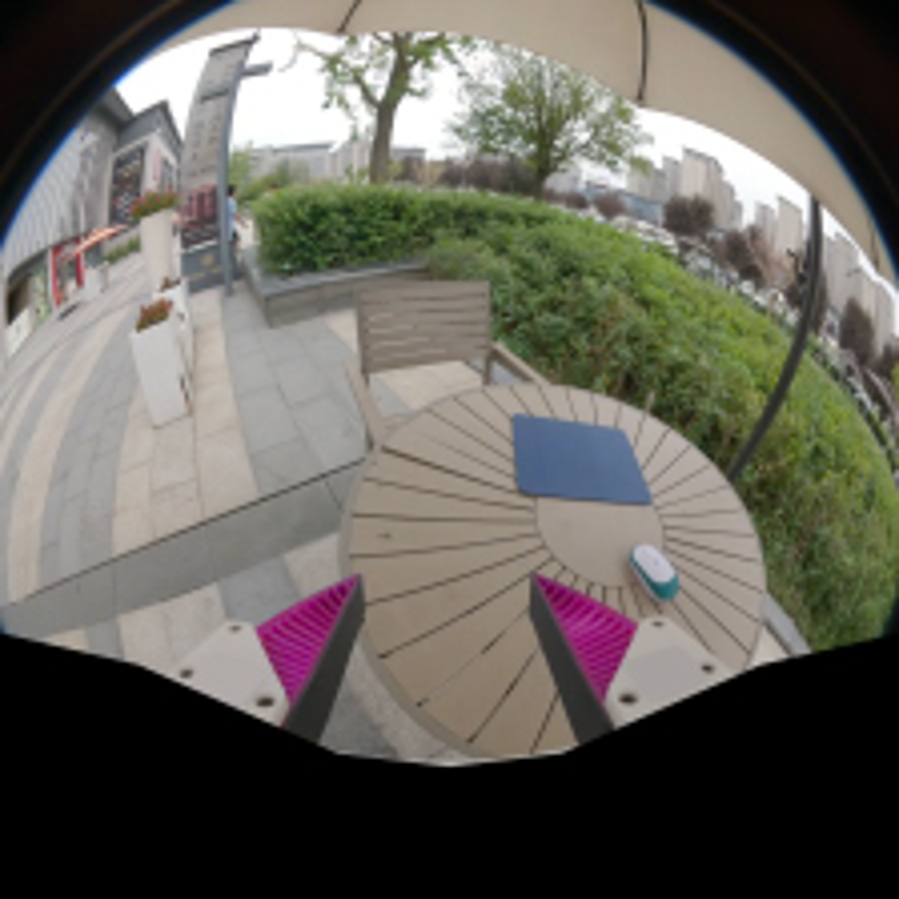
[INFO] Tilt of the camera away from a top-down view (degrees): 48°
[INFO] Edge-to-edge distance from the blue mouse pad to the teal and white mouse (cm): 10.4 cm
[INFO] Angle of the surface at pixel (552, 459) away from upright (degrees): 90°
